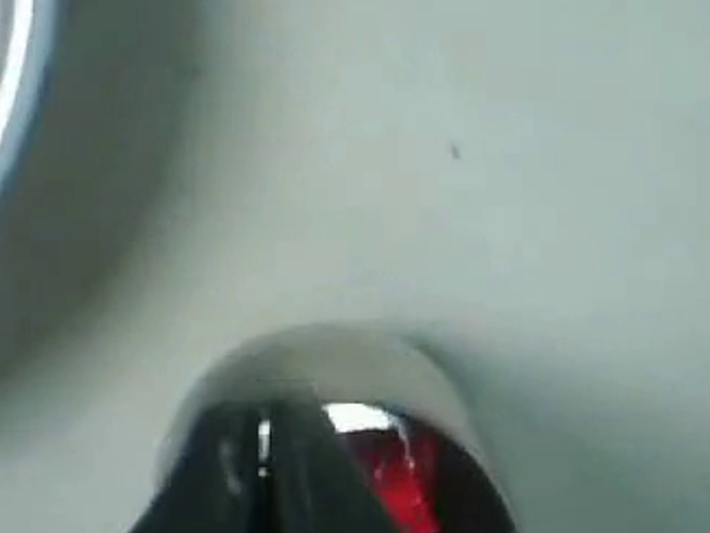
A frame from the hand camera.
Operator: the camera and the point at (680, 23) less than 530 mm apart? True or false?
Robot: true
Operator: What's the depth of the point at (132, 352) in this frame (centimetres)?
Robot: approx. 26 cm
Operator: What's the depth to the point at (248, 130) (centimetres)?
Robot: approx. 26 cm
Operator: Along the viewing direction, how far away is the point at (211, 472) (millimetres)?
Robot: approx. 99 mm
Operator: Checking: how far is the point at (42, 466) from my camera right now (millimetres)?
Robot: approx. 265 mm
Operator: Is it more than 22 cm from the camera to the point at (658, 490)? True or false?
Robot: true
